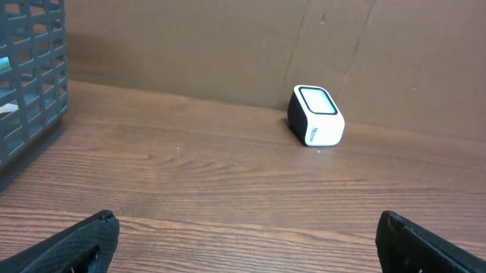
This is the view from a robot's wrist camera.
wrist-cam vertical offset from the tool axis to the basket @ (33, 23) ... 67mm up
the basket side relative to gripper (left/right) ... left
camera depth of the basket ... 265mm
